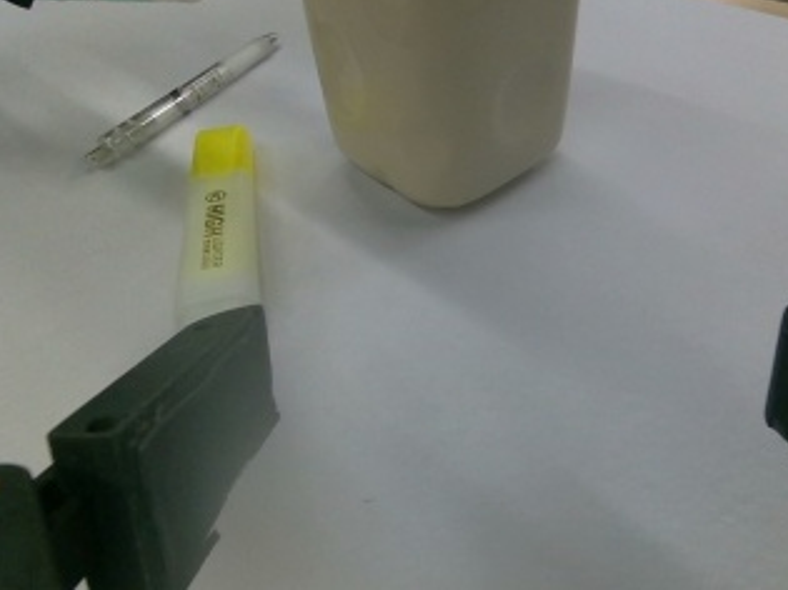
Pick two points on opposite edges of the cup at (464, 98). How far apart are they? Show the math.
Actual size ≈ 9.4 cm
Endpoints: (323, 98), (566, 98)
Size in pixels = 566 − 323 = 243 px
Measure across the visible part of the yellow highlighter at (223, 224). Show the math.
Actual size ≈ 2.4 cm
Endpoints: (185, 227), (255, 223)
Size in pixels = √((255 − 185)² + (227 − 223)²) = 70 px
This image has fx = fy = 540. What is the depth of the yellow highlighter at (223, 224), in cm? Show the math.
Distance from the camera = focal length × actual size ÷ size in pixels = 540 × 2.4 ÷ 70 = 18.5 cm
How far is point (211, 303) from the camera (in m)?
0.164
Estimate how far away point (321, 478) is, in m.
0.139
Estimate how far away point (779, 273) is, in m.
0.187
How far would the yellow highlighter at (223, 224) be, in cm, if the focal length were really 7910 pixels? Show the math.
Distance from the camera = focal length × actual size ÷ size in pixels = 7910 × 2.4 ÷ 70 = 271.2 cm
